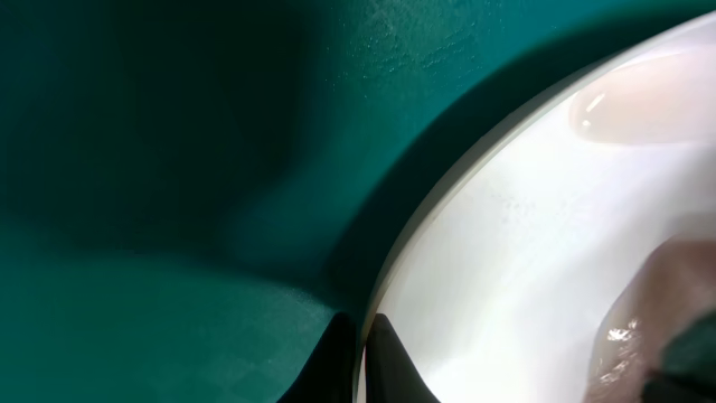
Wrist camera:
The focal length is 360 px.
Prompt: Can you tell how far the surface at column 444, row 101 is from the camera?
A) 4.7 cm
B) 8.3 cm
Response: B

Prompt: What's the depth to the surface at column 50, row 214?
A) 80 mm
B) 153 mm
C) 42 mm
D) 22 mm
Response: A

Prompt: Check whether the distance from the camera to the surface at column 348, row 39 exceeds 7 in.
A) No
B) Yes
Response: A

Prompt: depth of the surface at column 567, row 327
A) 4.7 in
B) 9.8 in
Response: A

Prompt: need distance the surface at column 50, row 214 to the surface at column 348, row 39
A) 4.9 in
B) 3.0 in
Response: B

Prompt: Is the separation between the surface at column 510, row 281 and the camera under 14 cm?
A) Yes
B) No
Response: A

